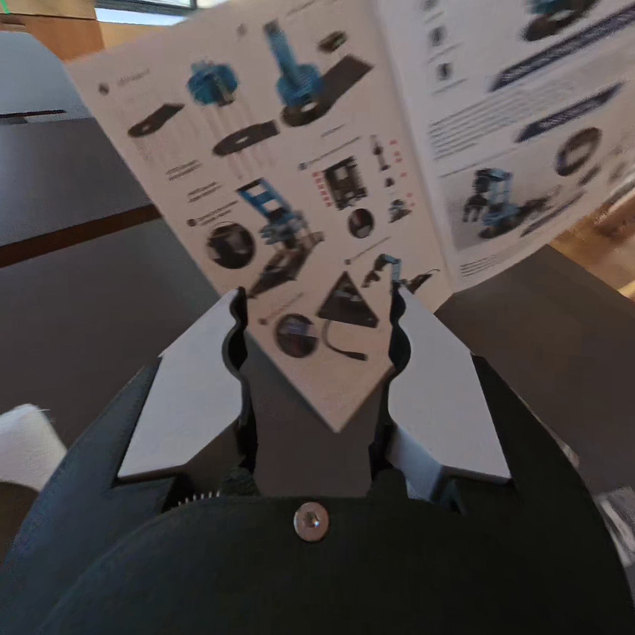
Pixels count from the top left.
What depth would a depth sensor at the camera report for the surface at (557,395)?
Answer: about 0.284m
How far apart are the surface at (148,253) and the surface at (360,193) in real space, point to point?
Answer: about 0.184m
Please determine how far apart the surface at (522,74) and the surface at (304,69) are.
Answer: about 0.138m
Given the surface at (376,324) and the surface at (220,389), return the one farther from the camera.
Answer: the surface at (376,324)
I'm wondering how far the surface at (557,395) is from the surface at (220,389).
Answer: about 0.332m
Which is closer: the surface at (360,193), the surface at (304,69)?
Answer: the surface at (304,69)
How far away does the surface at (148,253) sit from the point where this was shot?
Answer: about 0.249m
